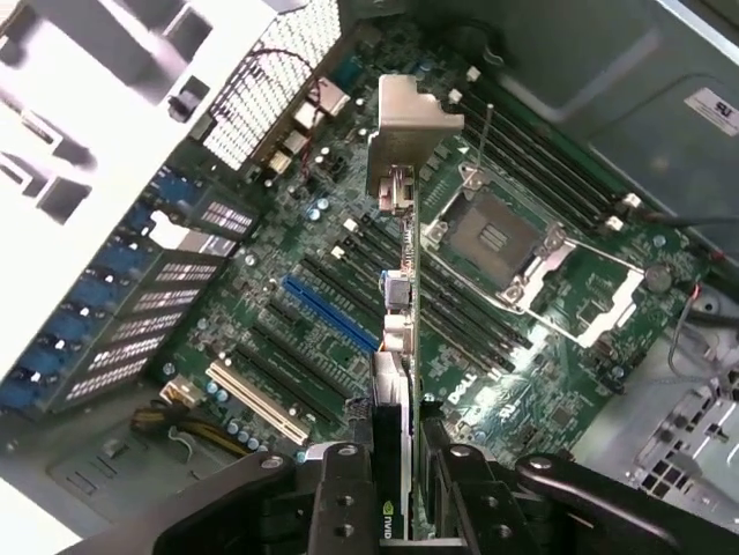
If I'm looking through this camera, how far away is the spot at <269, 458>? Reply in plain English.
It's 10.3 cm away.
Seen from the camera, which is farther off, the socket at <498, 236> or the card at <393, 393>? Reply in plain English.
The socket is farther.
How far away does the spot at <273, 193> sit from the point where this was shot? Reply in plain English.
The depth is 33.1 cm.
distance the spot at <405, 172> and the spot at <171, 100>
Reply in plain English.
That's roughly 10.0 cm.
What's the camera depth reading for the spot at <154, 485>? Reply in plain English.
Estimated at 24.7 cm.
From the camera, how far is the spot at <171, 100>? Reply in plain English.
17.5 cm from the camera.
